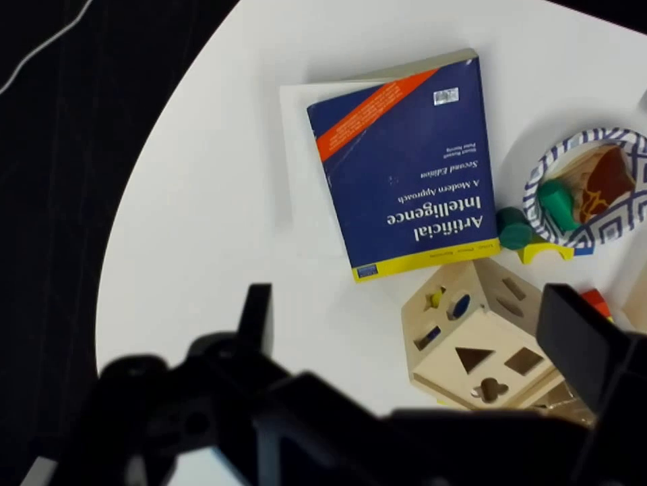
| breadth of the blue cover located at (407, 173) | 182 millimeters |
